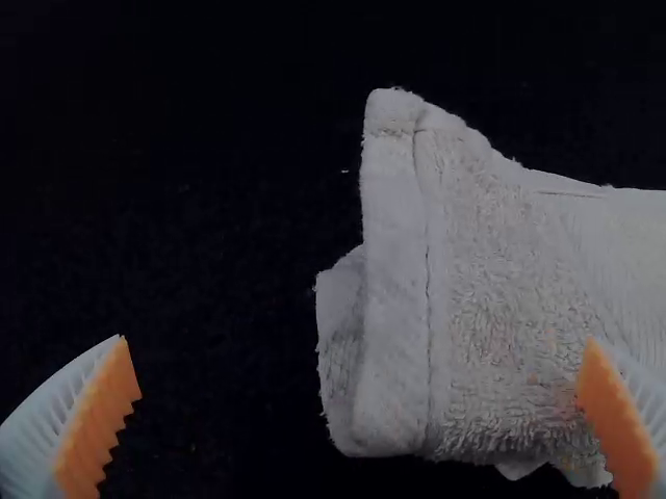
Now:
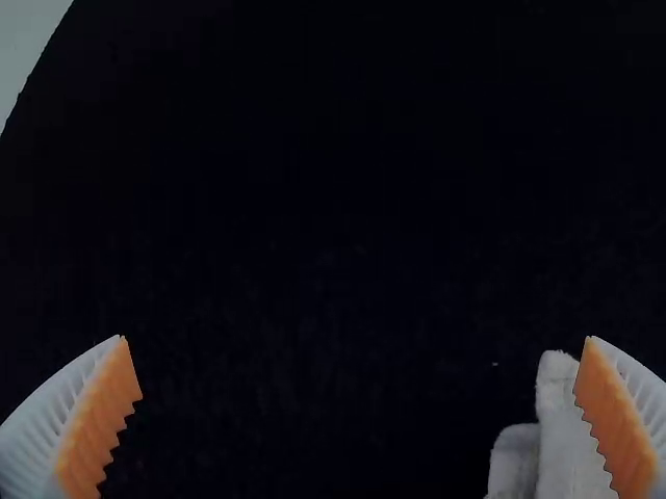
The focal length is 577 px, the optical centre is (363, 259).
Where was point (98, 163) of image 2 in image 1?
out of view
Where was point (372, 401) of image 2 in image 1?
[181, 247]
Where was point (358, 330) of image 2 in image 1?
[164, 166]
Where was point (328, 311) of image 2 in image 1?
[131, 154]
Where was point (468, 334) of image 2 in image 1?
[301, 142]
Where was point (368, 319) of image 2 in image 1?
[176, 151]
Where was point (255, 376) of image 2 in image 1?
[55, 248]
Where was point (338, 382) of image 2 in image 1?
[142, 231]
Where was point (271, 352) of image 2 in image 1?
[71, 216]
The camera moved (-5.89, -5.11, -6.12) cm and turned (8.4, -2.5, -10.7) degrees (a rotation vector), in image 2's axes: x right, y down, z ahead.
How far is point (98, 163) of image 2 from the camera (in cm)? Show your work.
Match in image 1: out of view, so can't triangulate
Depth by eye ~ 32.0 cm
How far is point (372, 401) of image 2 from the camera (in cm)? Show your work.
Match in image 1: (181, 247)
Lens distortion: too large to triangulate
Depth by eye ~ 25.2 cm
